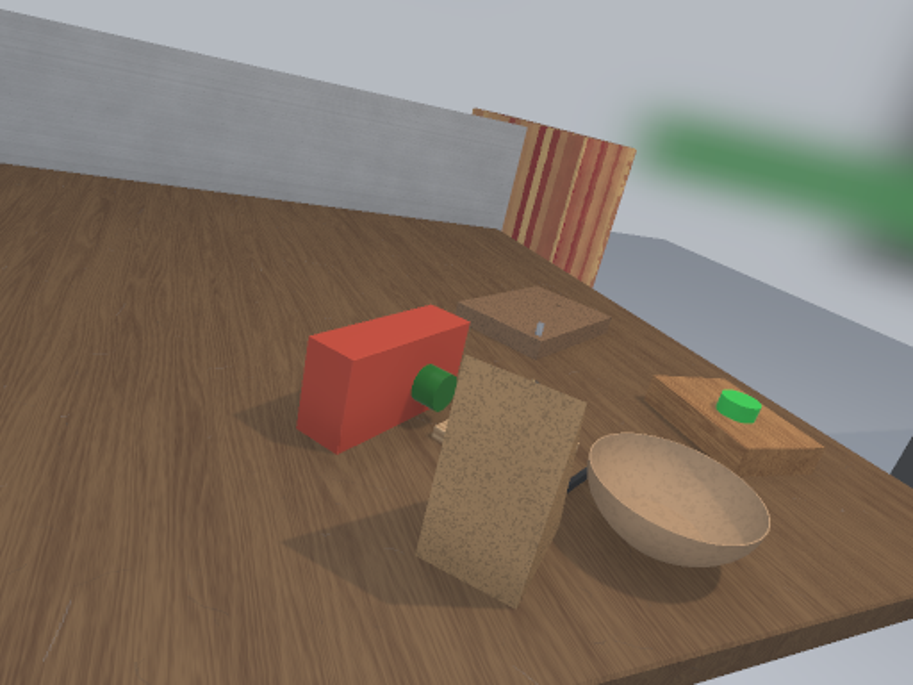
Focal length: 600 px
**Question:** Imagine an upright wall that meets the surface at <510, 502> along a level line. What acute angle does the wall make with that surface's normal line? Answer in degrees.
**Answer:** 90

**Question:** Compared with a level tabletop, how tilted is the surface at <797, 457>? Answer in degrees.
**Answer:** 88

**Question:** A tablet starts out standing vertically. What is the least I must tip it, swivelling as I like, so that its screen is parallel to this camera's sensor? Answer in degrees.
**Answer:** 22

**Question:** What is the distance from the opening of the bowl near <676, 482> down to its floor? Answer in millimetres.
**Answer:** 41

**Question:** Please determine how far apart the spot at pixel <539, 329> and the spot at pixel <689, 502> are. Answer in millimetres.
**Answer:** 284

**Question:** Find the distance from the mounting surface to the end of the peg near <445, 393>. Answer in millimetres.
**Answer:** 23

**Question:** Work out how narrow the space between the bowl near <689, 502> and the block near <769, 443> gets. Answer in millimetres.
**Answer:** 92

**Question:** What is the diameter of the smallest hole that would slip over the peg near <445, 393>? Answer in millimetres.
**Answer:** 33

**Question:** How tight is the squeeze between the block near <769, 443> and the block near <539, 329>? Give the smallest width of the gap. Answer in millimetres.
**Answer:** 121

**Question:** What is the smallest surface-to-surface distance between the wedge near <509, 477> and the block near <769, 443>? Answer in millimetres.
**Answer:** 214

